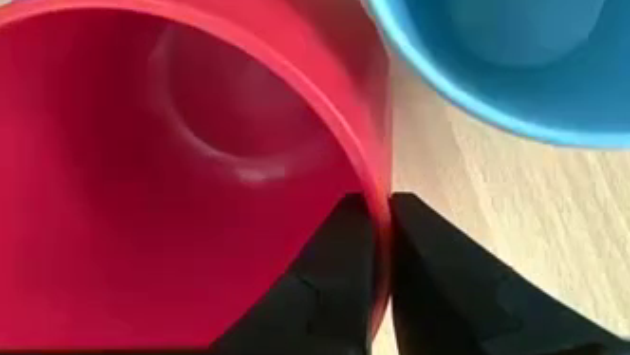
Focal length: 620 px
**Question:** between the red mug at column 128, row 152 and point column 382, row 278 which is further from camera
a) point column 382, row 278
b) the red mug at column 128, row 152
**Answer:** b

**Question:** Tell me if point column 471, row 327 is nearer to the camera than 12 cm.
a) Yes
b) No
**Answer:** a

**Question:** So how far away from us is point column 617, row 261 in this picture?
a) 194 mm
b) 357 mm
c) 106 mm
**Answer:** a

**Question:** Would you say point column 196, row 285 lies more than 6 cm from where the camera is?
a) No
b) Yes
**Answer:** b

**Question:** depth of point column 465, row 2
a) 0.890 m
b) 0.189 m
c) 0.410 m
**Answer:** b

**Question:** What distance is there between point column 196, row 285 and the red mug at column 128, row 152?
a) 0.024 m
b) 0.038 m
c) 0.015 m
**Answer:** b

